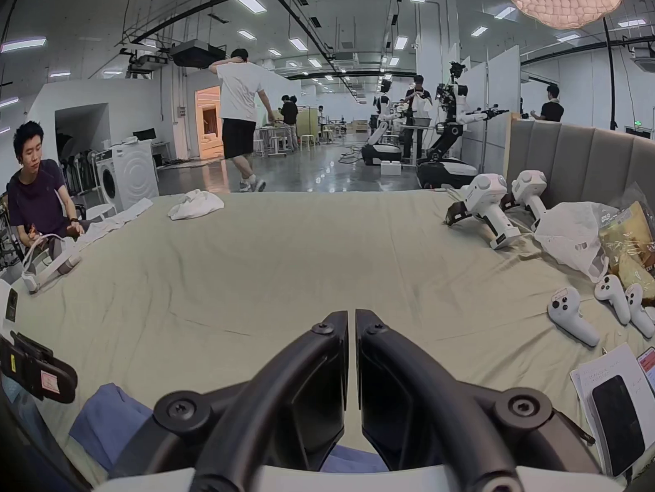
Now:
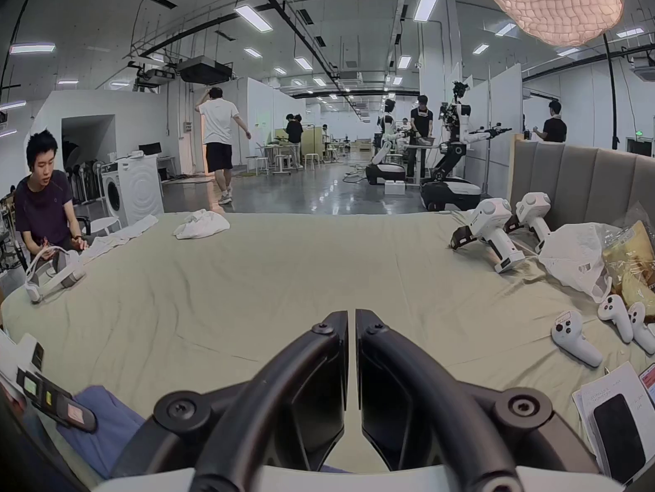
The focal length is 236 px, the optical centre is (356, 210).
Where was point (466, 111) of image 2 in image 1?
[463, 91]
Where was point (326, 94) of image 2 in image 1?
[321, 75]
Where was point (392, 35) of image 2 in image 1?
[389, 16]
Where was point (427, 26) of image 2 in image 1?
[425, 7]
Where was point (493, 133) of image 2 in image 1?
[490, 115]
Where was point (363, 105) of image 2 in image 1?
[360, 86]
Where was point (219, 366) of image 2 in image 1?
[211, 341]
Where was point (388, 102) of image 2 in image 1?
[385, 83]
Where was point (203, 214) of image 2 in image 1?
[197, 194]
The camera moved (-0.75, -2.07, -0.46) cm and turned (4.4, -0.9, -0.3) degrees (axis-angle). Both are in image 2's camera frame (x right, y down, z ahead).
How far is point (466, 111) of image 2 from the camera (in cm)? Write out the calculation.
In image 1: (463, 91)
Lens distortion: too large to triangulate
Depth by eye ≈ 218.2 cm
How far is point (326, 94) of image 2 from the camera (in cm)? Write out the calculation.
In image 1: (321, 75)
Lens distortion: too large to triangulate
Depth by eye ≈ 667.2 cm
